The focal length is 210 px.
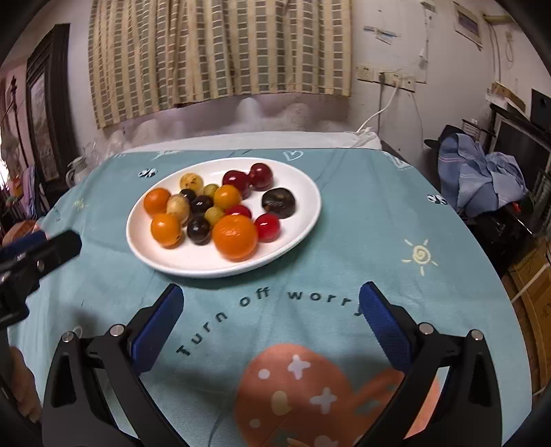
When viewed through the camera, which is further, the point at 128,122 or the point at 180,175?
the point at 128,122

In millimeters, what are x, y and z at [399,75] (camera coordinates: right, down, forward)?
(652, -765, 739)

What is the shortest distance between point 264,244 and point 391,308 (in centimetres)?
16.7

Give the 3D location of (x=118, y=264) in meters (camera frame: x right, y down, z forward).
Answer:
(-0.197, 0.052, 0.216)

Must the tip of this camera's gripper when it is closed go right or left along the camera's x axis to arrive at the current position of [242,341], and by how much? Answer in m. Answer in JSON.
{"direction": "left", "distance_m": 0.026}

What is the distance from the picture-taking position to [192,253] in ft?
0.74

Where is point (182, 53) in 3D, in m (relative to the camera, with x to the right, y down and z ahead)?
(-0.407, -0.766, 0.649)

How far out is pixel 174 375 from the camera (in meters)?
0.12

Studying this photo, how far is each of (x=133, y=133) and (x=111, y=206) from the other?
1026 millimetres

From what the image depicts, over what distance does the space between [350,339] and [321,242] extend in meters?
0.12

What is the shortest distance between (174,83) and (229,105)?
312mm

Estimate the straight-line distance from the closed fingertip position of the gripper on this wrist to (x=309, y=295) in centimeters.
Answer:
6.9

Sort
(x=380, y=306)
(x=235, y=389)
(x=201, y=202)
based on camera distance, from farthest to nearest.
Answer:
(x=201, y=202)
(x=235, y=389)
(x=380, y=306)

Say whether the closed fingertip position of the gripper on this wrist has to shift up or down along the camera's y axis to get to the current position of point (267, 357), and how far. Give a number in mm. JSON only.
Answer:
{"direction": "down", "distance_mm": 66}

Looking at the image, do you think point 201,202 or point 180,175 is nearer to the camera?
point 201,202

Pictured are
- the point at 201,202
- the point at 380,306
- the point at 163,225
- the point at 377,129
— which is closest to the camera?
the point at 380,306

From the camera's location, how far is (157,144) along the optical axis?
60.5cm

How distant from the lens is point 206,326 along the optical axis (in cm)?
16.2

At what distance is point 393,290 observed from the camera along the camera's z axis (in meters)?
0.17

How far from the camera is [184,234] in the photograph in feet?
0.82

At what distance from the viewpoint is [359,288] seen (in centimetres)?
17.8

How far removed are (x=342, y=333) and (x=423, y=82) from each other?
127.7 cm

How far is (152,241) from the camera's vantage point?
0.771 ft

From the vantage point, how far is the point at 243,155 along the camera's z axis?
0.45m

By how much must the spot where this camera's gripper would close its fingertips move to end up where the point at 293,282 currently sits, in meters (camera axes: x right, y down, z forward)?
(0.019, 0.019, 0.068)

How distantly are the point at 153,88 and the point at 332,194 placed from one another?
3.330 feet

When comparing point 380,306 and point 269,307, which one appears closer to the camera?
point 380,306
